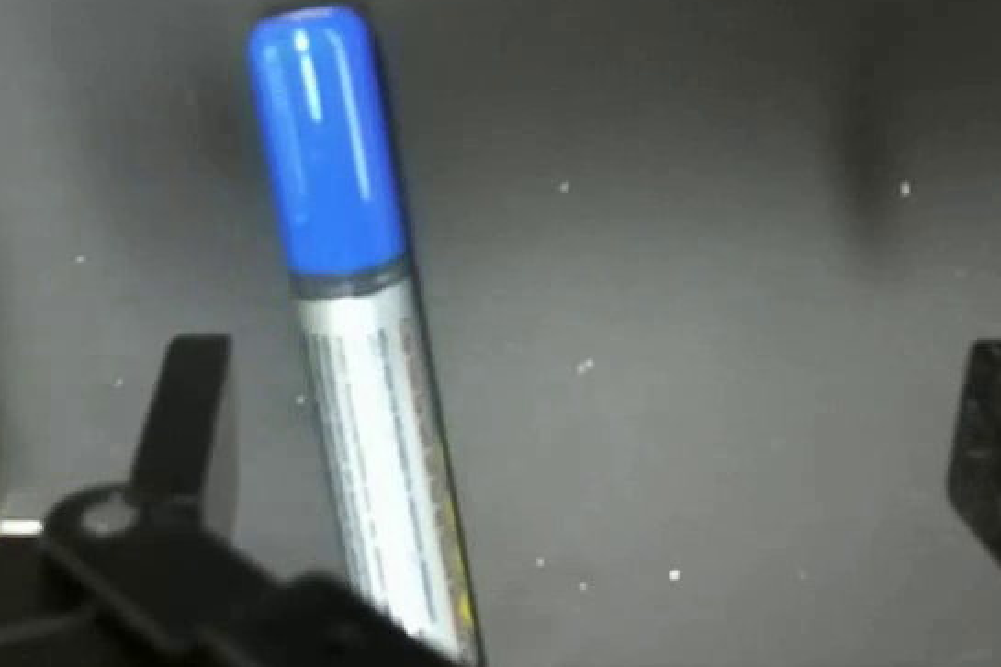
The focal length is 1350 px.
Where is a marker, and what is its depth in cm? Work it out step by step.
Pixel: (324, 142)
Edge pixels: (305, 353), (423, 332)
Apparent size = sqrt((423 - 305)^2 + (353 - 332)^2) = 120 px
Actual size ≈ 1.8 cm
Depth = focal length * actual size / apparent size = 1350 * 1.8 / 120 = 20.2 cm
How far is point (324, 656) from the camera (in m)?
0.09
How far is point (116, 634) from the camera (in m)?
0.11
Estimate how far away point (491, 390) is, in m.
0.21
